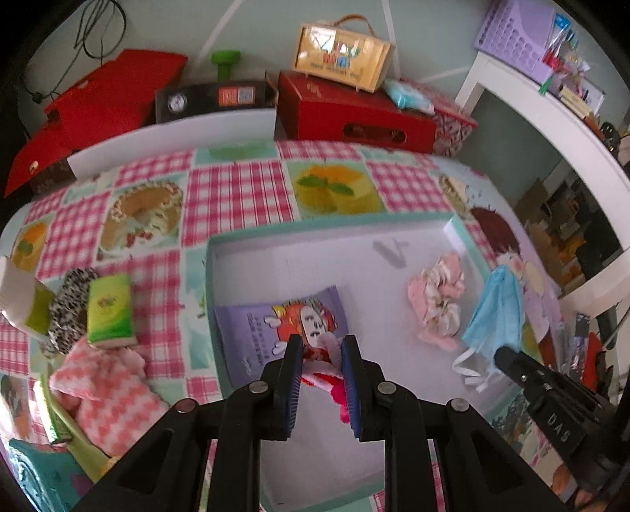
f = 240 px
Tell me how far into the scene the surface at (155, 193) sits, measured from the camera.
(A) 238 mm (B) 477 mm
(A)
How far into the scene is the surface at (317, 459), counting from the camera?
(A) 254 mm (B) 149 mm
(B)
In this image, is the surface at (210, 319) over 70 mm away from the camera?
(A) No (B) Yes
(B)
The surface at (241, 161) and the surface at (315, 460): which one is nearer to the camera?
(A) the surface at (315, 460) (B) the surface at (241, 161)
(A)
Estimate depth: the surface at (267, 153).
(A) 1318 mm (B) 143 mm (C) 629 mm (D) 300 mm
(D)
distance camera the surface at (431, 250)
(A) 271 mm (B) 579 mm
(A)
How far do you reckon the surface at (431, 250) is from the surface at (155, 193)?
(A) 349 mm (B) 175 mm
(A)
Now find how far the surface at (210, 319) is from the surface at (267, 153).
(A) 129 mm (B) 244 mm (C) 461 mm (D) 69 mm
(B)
